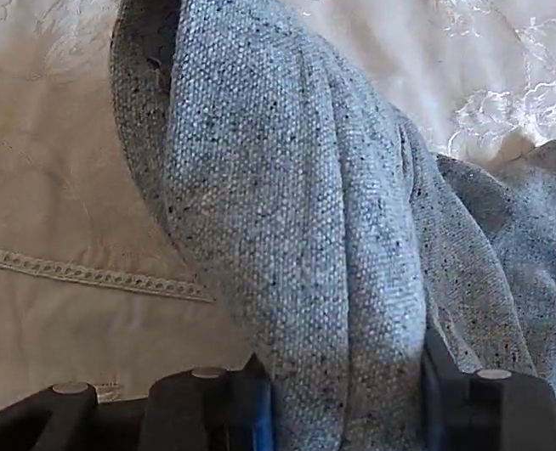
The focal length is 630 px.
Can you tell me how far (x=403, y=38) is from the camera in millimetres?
340

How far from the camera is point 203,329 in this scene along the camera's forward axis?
0.26m

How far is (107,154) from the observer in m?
0.26

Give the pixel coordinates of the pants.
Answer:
(285, 187)

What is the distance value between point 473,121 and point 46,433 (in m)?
0.31

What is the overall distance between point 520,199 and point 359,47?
4.68 inches

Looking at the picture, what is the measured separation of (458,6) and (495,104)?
7.0 cm

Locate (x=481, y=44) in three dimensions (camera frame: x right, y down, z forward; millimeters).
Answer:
(124, -112, 362)

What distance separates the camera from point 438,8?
358 mm

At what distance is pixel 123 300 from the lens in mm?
252

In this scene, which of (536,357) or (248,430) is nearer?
(248,430)

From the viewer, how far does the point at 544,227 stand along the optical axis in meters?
0.31

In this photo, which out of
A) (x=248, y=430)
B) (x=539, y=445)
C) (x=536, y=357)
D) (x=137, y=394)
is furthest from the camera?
(x=536, y=357)

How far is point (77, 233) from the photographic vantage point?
0.25 meters

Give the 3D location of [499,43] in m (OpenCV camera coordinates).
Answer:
(0.138, -0.116, 0.368)

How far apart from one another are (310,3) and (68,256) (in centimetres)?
18.5

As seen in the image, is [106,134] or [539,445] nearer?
[539,445]

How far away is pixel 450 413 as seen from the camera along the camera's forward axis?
101 mm
